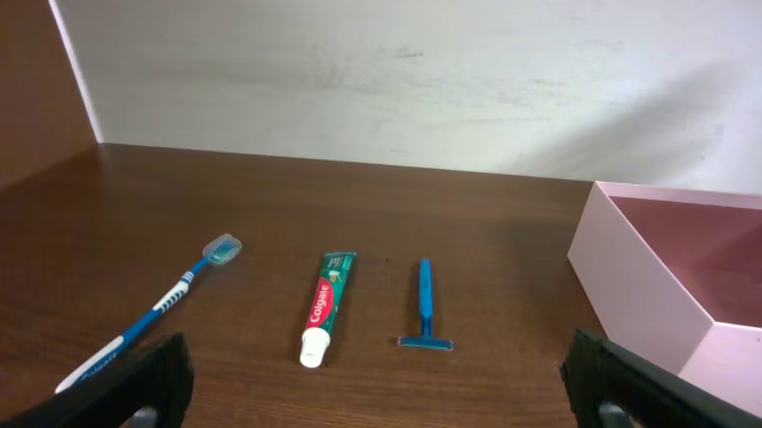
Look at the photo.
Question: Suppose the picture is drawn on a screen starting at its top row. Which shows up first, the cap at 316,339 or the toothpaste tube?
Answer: the toothpaste tube

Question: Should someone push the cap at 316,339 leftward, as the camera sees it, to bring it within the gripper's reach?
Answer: no

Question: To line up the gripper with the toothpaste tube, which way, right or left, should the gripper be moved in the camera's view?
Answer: left

